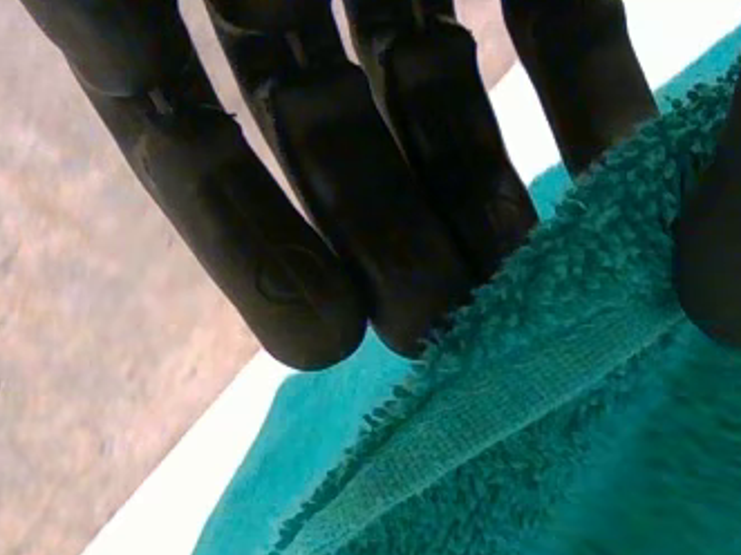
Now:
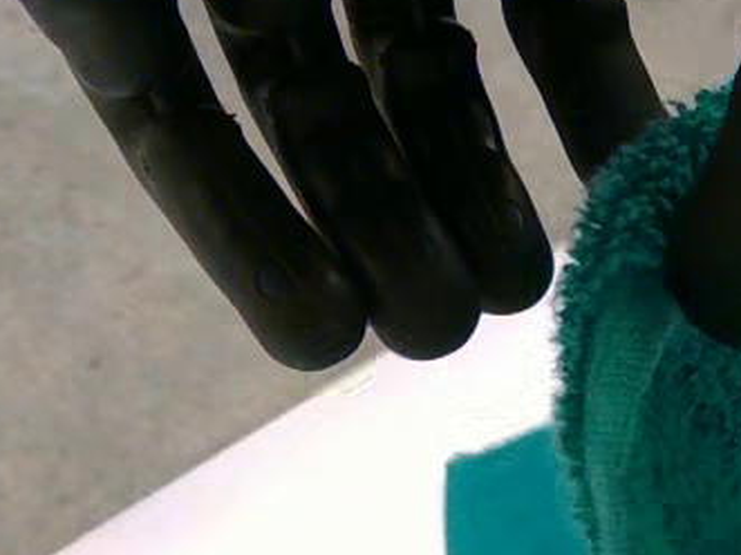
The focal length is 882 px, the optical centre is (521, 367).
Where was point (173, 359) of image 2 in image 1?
[85, 354]
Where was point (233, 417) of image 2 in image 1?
[181, 400]
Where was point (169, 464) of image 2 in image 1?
[124, 475]
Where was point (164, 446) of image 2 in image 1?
[112, 457]
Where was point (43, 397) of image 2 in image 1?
out of view
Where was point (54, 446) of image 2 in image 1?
out of view
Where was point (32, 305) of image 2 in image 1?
out of view
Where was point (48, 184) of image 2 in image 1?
out of view
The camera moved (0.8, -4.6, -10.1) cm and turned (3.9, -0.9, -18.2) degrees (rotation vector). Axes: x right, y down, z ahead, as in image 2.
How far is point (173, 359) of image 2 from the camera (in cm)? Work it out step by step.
Match in image 1: (85, 354)
Lens distortion: small
Without the rotation = (85, 354) rotated by (-3.9, 0.9, 18.2) degrees = (120, 281)
Shift in y = 281 - 359 = -78 px
Pixels from centre = 281 - 367 = -86 px
Depth = (focal length * move down - pixels from centre * move ahead) / shift = (882 * (-4.6) - (-86) * (-10.1)) / (-78) = (-4057.2 - 868.6) / (-78) = -4925.8 / (-78) = 63.2 cm
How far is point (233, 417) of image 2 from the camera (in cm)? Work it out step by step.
Match in image 1: (181, 400)
Lens distortion: small
Without the rotation = (181, 400) rotated by (-3.9, 0.9, 18.2) degrees = (194, 354)
Shift in y = 354 - 417 = -63 px
Pixels from centre = 354 - 367 = -13 px
Depth = (focal length * move down - pixels from centre * move ahead) / shift = (882 * (-4.6) - (-13) * (-10.1)) / (-63) = (-4057.2 - 131.3) / (-63) = -4188.5 / (-63) = 66.5 cm
